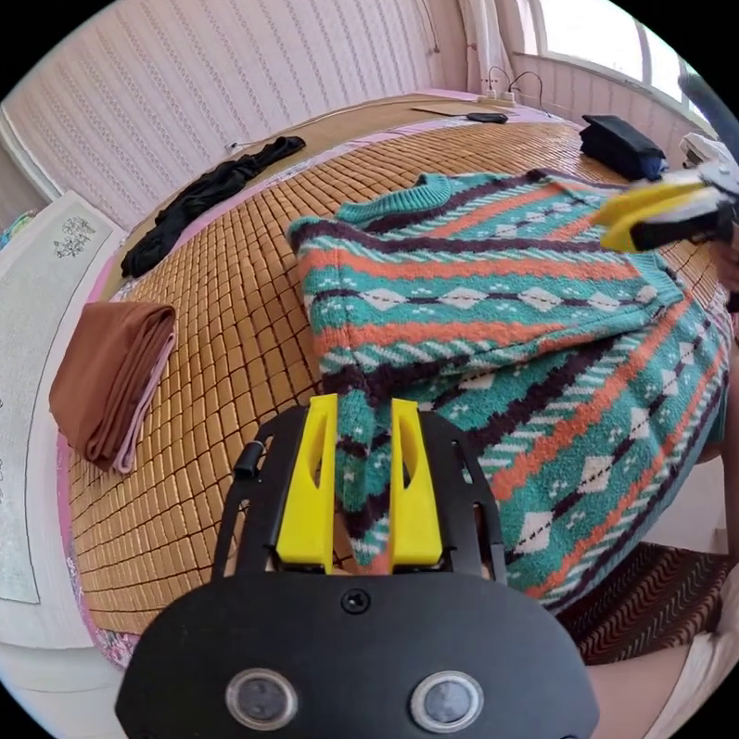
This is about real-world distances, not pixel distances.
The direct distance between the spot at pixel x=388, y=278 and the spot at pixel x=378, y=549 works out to 0.26 metres.
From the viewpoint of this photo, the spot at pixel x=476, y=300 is 0.25 metres away.
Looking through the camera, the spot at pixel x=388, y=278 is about 0.28 metres away.
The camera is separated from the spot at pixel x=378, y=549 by 0.16 metres.
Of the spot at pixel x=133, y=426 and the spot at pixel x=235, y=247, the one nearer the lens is the spot at pixel x=133, y=426.
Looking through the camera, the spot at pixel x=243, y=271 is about 0.40 metres away.
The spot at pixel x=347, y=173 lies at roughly 0.52 metres from the camera.
